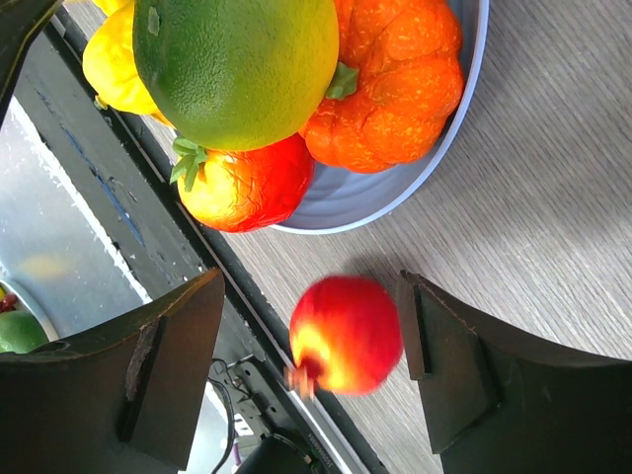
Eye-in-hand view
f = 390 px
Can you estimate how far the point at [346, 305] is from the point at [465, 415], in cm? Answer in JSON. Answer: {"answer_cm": 11.5}
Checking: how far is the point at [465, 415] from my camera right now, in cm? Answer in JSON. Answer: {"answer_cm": 8.7}
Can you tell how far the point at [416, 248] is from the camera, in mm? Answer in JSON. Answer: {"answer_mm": 219}
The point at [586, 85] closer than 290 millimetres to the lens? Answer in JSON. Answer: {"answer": true}
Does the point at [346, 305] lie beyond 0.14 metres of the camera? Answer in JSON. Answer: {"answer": true}
